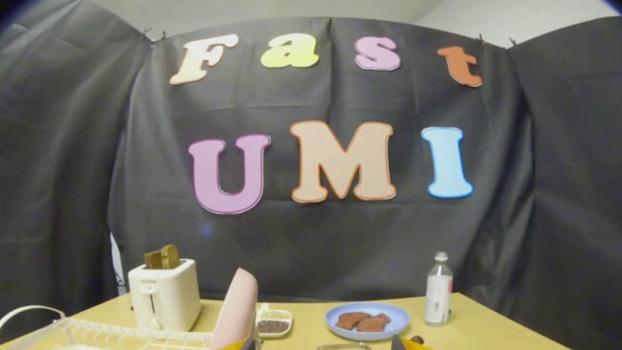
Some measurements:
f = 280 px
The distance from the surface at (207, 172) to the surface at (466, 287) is 1.149 metres.
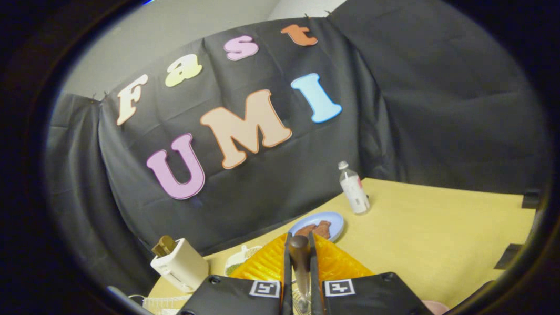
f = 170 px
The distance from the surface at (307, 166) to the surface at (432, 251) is 0.735 metres.
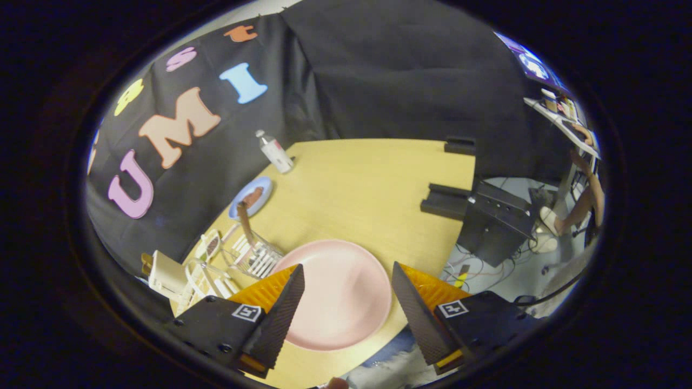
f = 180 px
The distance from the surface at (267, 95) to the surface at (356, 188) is 0.893 metres.
